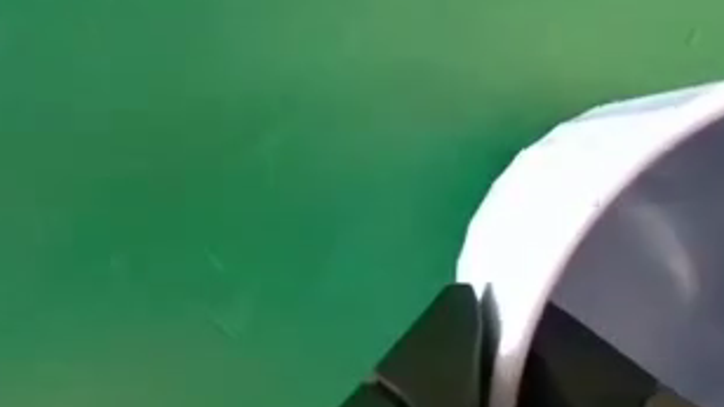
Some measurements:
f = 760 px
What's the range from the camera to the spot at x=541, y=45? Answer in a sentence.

That's 168 millimetres.

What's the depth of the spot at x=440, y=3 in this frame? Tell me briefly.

Maybe 164 millimetres.

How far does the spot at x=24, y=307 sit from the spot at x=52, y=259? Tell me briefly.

Roughly 11 millimetres.

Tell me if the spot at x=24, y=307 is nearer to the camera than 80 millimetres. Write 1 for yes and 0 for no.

0

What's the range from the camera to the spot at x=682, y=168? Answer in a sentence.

It's roughly 145 millimetres from the lens.

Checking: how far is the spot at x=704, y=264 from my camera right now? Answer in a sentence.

The camera is 150 millimetres from the spot at x=704, y=264.

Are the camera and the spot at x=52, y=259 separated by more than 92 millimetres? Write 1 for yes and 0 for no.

1

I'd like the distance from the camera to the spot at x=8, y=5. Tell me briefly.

Close to 153 millimetres.

